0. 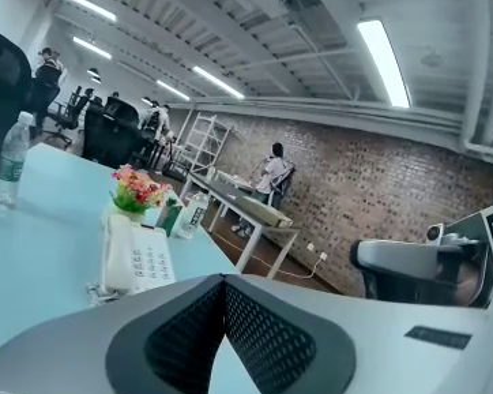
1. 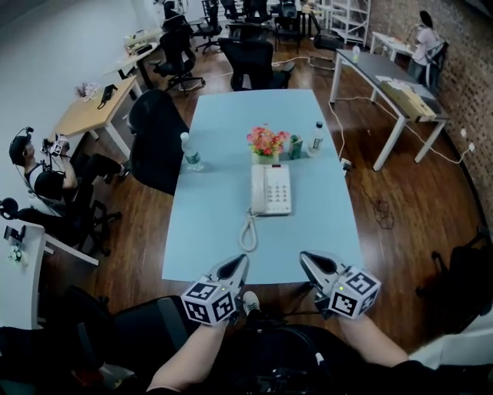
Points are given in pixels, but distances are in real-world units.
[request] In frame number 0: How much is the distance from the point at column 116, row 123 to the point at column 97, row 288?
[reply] The point at column 116, row 123 and the point at column 97, row 288 are 1.30m apart.
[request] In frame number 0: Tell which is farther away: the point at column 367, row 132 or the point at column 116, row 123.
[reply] Of the point at column 367, row 132 and the point at column 116, row 123, the one sitting further away is the point at column 367, row 132.
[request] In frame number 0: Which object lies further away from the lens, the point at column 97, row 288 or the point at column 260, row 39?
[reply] Seen from the camera, of the point at column 97, row 288 and the point at column 260, row 39 the further one is the point at column 260, row 39.
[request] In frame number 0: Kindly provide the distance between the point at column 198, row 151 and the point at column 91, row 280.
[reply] Straight-line distance, the point at column 198, row 151 to the point at column 91, row 280: 4.99m.
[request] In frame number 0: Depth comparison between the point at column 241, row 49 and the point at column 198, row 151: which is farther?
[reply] Comparing how far the point at column 241, row 49 and the point at column 198, row 151 are from the camera, the farther is the point at column 198, row 151.
